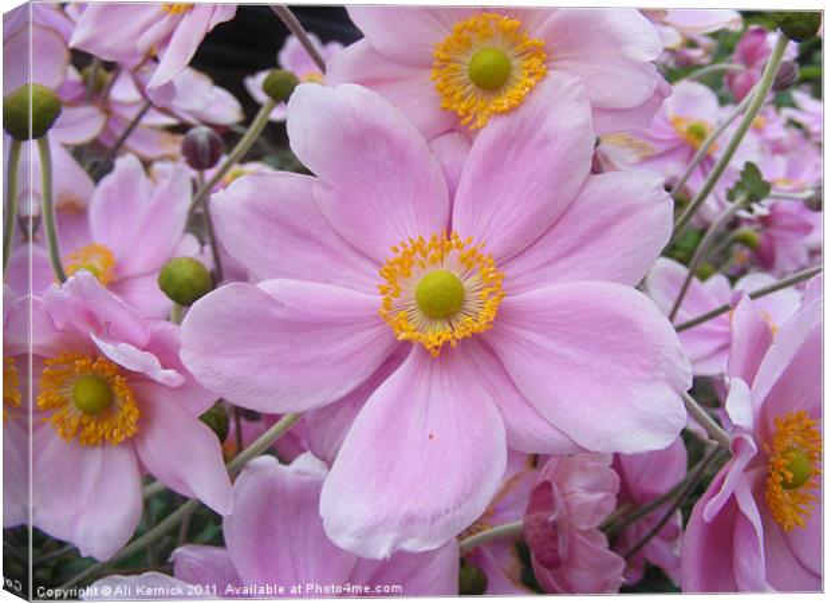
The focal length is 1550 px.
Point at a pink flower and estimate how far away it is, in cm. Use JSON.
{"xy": [444, 307], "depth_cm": 22.2}
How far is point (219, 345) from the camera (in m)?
0.214
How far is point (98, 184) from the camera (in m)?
0.244
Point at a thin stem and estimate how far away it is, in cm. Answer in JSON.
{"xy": [190, 504], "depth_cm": 22.8}
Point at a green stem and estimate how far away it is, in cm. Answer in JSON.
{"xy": [737, 134], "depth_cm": 23.6}
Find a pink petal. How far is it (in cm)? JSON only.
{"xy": [283, 345], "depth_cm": 21.8}
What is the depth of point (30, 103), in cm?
22.9
